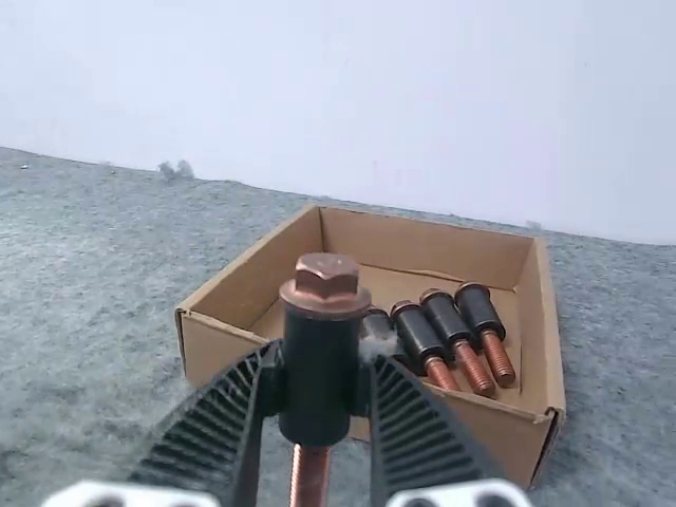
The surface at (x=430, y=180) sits 0.56m from the camera.
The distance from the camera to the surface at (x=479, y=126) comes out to 0.51m.
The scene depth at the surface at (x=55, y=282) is 0.37m.
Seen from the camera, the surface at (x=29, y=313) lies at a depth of 0.33m.
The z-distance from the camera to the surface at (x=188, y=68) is 0.59m.
